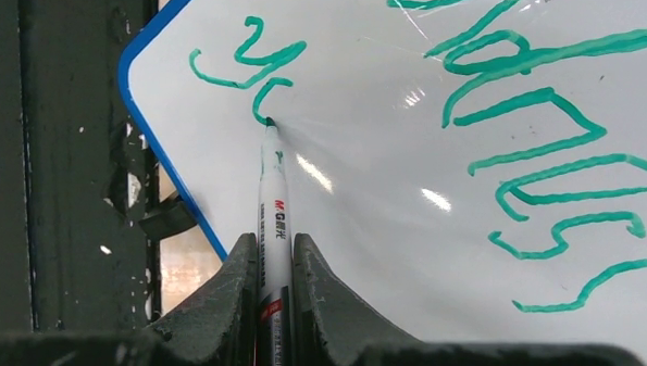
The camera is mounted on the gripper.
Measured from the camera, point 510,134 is 14.4 centimetres away.
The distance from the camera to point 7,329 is 23.8 centimetres.
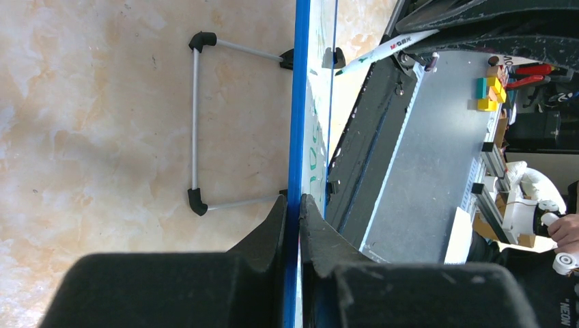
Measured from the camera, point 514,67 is 92.1 centimetres away.
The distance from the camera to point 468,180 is 73.6 centimetres.
